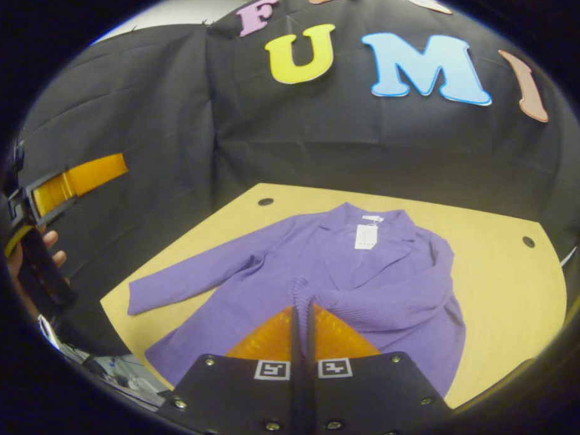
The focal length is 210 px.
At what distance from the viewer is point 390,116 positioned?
0.460 metres

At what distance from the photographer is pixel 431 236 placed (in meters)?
0.359

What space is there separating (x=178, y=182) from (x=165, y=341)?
35.17 inches

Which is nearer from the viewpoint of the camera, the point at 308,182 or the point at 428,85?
the point at 428,85

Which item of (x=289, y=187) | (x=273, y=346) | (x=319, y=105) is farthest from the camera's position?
(x=289, y=187)

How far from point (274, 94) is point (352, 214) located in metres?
0.566

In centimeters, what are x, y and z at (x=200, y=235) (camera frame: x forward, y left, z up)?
(51.1, 24.4, -5.6)

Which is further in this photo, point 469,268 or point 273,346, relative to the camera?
point 469,268

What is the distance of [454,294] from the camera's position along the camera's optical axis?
0.236 metres

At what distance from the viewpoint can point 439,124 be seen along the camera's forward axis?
0.382 metres

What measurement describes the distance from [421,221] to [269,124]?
2.101 feet

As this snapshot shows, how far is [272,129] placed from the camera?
2.305 feet

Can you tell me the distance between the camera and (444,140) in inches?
15.60

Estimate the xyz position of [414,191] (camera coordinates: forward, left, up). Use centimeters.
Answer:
(52.9, -37.9, 9.3)

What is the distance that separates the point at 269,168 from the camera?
0.804 m

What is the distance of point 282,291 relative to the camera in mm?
315

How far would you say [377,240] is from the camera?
1.293 feet

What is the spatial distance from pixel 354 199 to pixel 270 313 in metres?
0.451

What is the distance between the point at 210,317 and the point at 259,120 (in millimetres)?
754

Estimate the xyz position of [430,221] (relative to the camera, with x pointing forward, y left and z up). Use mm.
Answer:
(429, -358, -12)

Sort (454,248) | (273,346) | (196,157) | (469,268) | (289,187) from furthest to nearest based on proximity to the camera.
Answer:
(196,157), (289,187), (454,248), (469,268), (273,346)

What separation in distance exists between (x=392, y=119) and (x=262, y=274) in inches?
22.12

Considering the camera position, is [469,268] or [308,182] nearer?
[469,268]
